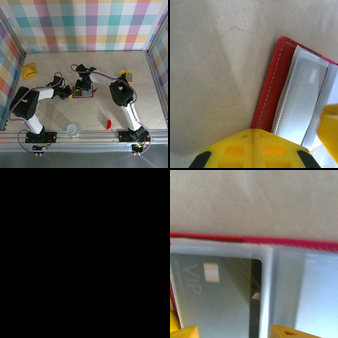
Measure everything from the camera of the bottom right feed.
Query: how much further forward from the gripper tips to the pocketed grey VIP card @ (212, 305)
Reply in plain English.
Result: The along-axis distance from the fingertips to the pocketed grey VIP card @ (212, 305) works out to 1.2 centimeters.
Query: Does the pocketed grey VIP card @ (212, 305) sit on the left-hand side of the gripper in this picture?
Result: Yep
